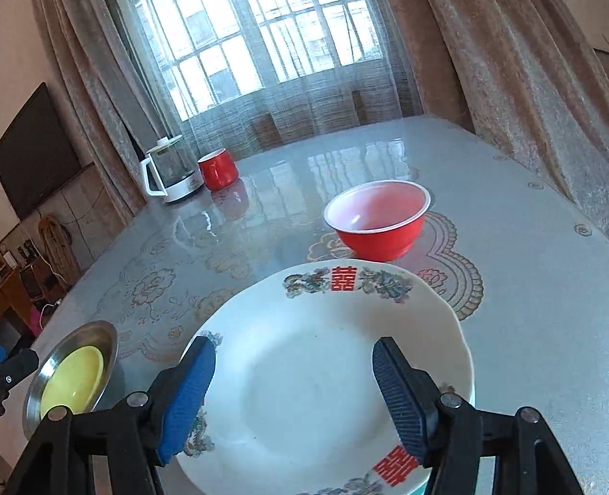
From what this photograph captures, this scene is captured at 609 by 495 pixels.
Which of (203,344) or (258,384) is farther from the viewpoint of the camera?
(258,384)

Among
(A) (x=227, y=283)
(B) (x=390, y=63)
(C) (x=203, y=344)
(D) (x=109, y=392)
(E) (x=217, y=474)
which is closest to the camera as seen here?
(C) (x=203, y=344)

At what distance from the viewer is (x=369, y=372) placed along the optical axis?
184 mm

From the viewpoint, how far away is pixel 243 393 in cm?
19.6

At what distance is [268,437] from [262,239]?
1.010 ft

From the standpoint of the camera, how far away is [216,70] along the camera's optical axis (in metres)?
1.104

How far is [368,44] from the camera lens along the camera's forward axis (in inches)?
36.27

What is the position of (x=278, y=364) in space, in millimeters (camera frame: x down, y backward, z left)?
(89, -212, 19)

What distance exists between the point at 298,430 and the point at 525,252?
0.278 metres

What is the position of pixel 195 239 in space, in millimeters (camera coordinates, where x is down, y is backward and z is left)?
(-16, -515, 199)

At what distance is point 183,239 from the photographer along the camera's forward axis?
53.8 centimetres

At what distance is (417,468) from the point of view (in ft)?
0.336

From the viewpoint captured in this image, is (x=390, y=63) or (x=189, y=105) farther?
(x=189, y=105)

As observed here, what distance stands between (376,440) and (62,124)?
1863 mm

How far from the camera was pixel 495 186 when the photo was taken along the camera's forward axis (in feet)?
1.194

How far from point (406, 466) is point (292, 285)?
0.552 ft

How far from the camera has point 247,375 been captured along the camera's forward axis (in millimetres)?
208

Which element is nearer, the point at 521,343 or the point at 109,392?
the point at 521,343

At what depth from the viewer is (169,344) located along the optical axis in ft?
0.982

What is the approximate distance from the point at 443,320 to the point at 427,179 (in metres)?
0.333

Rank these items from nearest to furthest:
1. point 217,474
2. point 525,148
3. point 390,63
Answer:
point 217,474
point 525,148
point 390,63

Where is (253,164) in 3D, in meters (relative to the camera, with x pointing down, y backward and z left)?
(-0.241, -0.825, 0.147)

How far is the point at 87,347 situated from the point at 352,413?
304 mm
